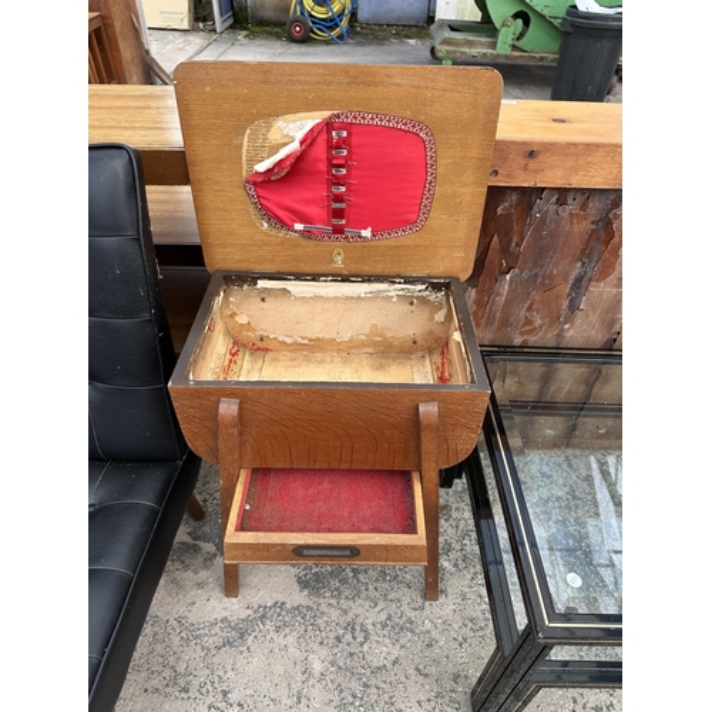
1. How long is the open wooden lid please?
[A] 0.413 m [B] 0.613 m
[A] 0.413 m
2. Please give distance of the open wooden lid seen at (369,173) from the wooden plank seen at (516,145).
[A] 0.928 m [B] 0.578 m [C] 0.224 m [D] 0.360 m
[C] 0.224 m
